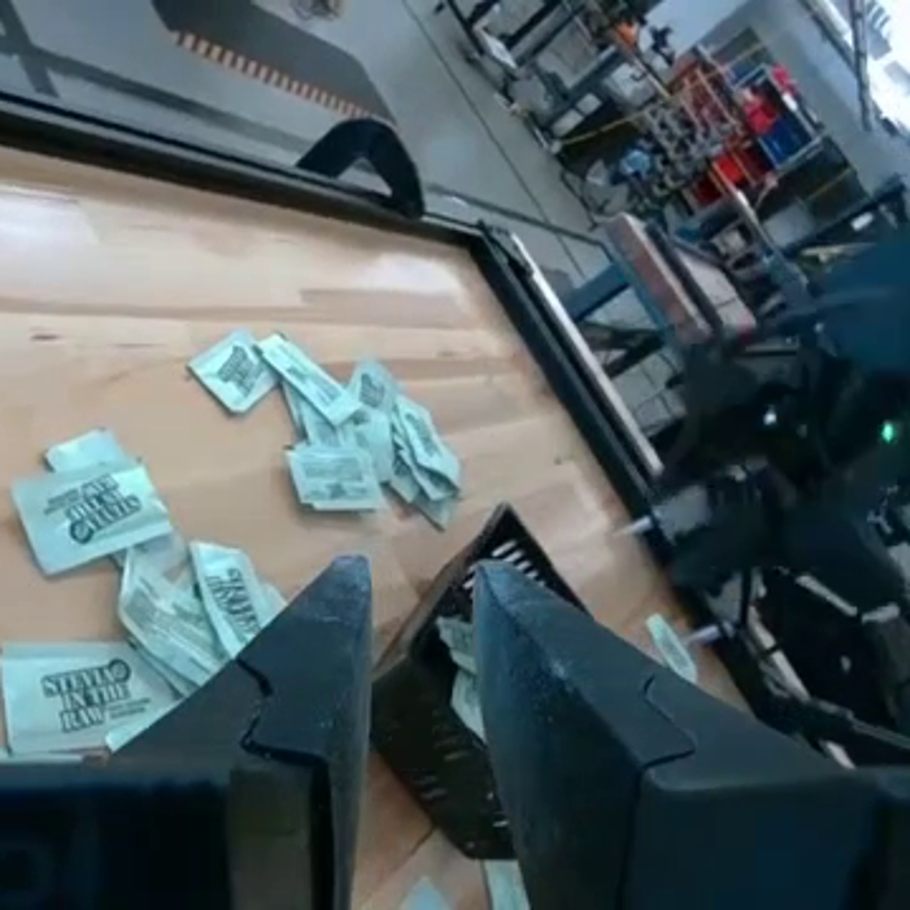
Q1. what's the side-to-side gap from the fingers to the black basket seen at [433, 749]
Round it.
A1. 2cm to the right

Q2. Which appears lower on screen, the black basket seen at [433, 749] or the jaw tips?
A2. the black basket seen at [433, 749]

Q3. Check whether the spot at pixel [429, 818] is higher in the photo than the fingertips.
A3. no

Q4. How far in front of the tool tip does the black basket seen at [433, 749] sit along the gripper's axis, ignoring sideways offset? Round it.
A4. 18cm

